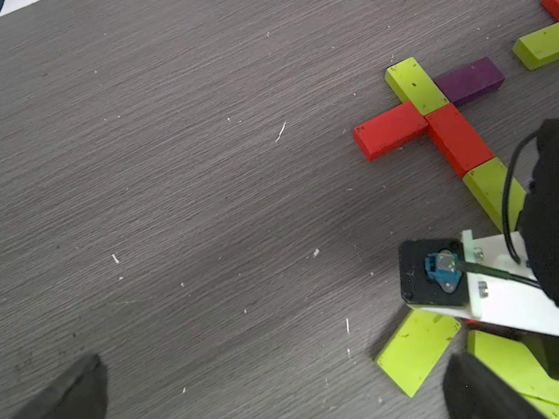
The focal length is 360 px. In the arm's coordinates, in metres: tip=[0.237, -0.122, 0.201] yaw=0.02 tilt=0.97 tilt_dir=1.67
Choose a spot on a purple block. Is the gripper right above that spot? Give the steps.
Purple block: at (478, 78)
Going straight down, the gripper lands at: (299, 379)
Gap right in the image: about 0.176 m
Gap up in the image: about 0.233 m
Image right, in the arm's axes = (cos(yaw), sin(yaw)) = (cos(0.02), sin(0.02)) = (1.000, 0.020)
Image up, in the arm's axes = (-sin(yaw), cos(yaw)) = (-0.020, 1.000)
Move = gap right * image right + gap up * image up = 0.176 * (1.000, 0.020) + 0.233 * (-0.020, 1.000) = (0.171, 0.237) m
New position = tip + move = (0.237, -0.122) + (0.171, 0.237) = (0.408, 0.115) m
Length of the move = sqrt(0.171^2 + 0.237^2) = 0.292 m
Lined up (within 0.02 m)? 0.292 >= 0.02, so no
